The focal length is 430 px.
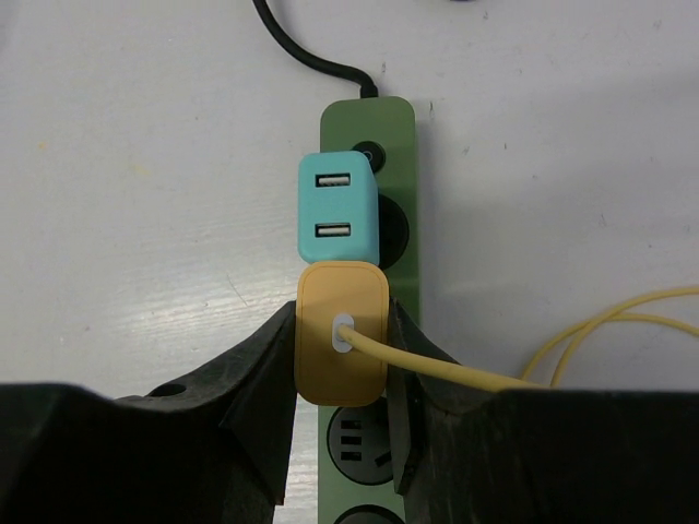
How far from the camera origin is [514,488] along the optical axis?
3.0cm

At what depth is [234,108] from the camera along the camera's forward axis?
0.812 ft

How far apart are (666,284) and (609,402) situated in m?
0.209

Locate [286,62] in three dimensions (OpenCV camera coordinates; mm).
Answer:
(-41, -114, 247)

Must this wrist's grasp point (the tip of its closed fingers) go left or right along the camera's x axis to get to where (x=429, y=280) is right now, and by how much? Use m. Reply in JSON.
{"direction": "right", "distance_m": 0.041}

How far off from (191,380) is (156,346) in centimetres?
17.1

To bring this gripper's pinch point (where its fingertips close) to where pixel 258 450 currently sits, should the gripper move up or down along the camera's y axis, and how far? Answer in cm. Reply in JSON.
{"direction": "down", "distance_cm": 1.8}

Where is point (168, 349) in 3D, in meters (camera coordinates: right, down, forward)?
(-0.103, 0.049, 0.231)

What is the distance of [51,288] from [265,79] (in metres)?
0.175

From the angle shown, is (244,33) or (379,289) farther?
(244,33)

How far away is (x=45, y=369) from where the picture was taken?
0.790 feet

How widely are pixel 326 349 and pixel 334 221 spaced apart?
4.5cm

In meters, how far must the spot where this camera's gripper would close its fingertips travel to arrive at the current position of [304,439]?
0.098

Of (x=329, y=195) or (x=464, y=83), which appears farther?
(x=464, y=83)

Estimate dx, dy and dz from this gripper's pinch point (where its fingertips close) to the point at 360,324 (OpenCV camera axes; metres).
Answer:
(0.006, 0.001, -0.019)

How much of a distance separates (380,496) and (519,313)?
105mm

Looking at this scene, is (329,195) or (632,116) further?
(632,116)

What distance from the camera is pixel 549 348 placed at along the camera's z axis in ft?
0.668

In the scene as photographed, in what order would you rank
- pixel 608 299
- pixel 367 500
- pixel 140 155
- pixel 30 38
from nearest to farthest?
pixel 367 500, pixel 608 299, pixel 140 155, pixel 30 38

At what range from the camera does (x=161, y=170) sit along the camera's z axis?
0.816ft

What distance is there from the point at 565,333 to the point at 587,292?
0.90 inches

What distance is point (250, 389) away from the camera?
0.260 feet

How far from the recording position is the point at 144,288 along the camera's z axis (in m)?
0.239

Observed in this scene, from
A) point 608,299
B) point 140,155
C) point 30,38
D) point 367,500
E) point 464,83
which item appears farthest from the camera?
point 30,38

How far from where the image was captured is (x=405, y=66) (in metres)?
0.236

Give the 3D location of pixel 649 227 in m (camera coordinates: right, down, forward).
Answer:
(0.141, -0.016, 0.206)

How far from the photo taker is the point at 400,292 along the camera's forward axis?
0.189 meters
